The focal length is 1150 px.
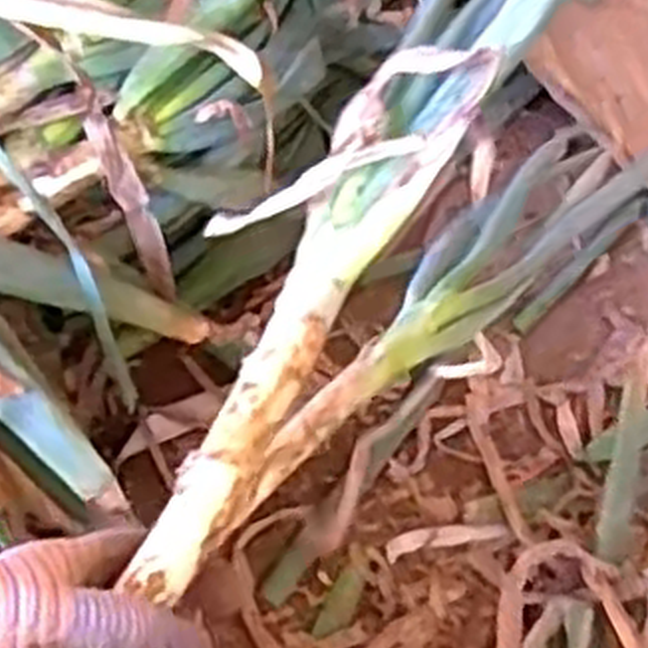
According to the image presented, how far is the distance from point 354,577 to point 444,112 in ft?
1.264

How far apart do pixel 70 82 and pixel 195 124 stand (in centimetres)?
8.2

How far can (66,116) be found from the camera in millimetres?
686

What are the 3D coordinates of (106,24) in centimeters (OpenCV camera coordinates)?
(-12.0, -16.4, 61.9)

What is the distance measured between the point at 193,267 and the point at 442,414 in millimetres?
219

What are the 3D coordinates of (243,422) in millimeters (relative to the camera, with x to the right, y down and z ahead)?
(-30, 36, 436)

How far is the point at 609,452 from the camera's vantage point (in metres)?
0.877

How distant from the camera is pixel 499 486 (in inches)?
33.50

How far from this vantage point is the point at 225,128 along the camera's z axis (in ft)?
2.399

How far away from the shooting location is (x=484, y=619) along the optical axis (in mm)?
786

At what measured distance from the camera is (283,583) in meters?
0.777

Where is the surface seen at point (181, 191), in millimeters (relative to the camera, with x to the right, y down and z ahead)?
(-92, -85, 736)

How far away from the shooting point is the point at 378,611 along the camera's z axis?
773 mm

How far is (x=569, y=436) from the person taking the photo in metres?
0.891

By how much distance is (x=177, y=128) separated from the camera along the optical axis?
0.716 metres

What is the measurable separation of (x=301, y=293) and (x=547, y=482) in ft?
1.446
